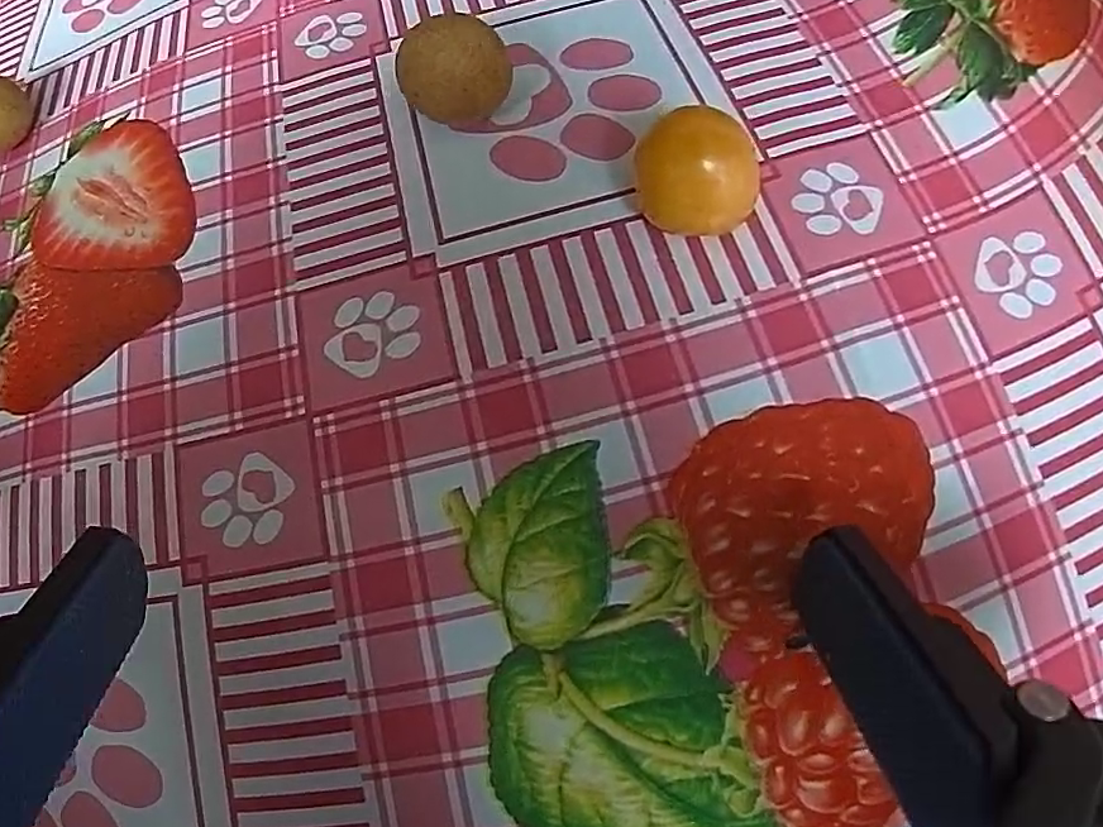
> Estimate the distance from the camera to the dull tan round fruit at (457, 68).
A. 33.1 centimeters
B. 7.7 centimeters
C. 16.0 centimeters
C. 16.0 centimeters
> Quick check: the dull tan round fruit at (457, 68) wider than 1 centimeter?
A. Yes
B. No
A. Yes
